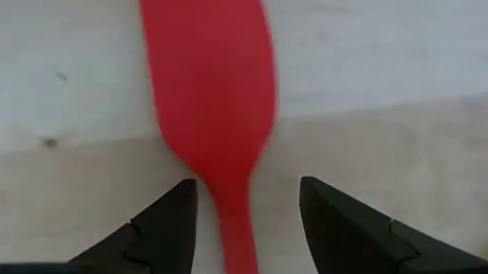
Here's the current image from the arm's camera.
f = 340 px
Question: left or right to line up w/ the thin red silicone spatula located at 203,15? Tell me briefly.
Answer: Left, judging by the image.

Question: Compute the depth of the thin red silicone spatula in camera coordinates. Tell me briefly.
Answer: Approximately 104 millimeters.

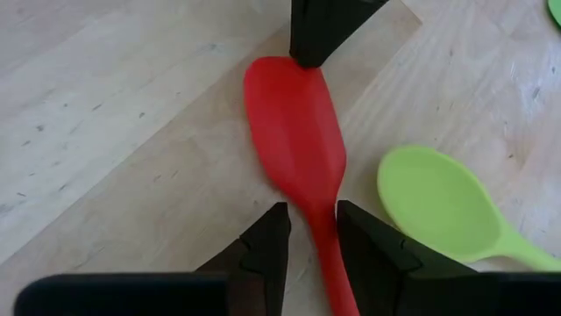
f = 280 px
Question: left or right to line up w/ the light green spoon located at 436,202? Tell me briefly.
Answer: Right, judging by the image.

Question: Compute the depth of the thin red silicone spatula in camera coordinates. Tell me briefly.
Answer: Approximately 93 millimeters.

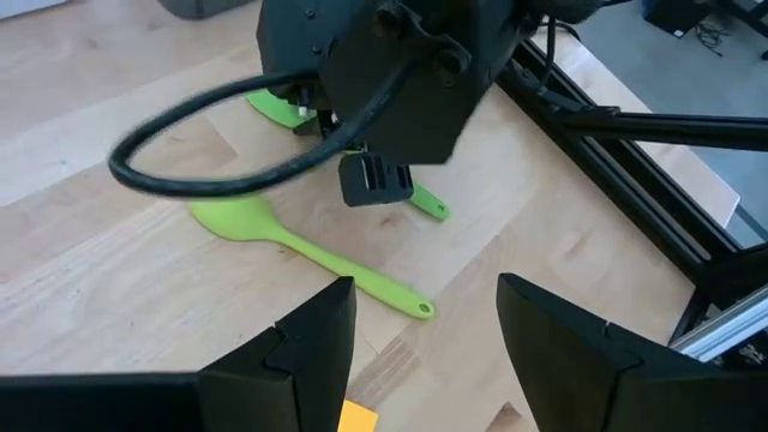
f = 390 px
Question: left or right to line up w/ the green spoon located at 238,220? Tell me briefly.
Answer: Left, judging by the image.

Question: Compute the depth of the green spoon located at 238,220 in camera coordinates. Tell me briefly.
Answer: Approximately 283 millimeters.

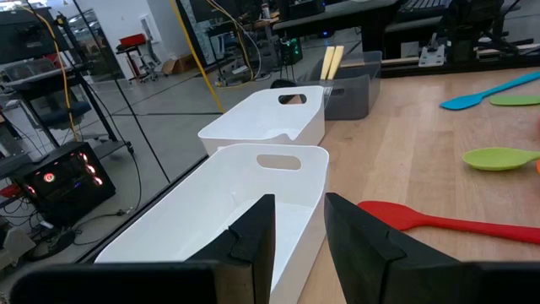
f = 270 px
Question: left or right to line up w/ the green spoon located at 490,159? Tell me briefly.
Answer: Right, judging by the image.

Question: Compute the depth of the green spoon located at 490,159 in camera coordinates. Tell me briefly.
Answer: Approximately 312 millimeters.

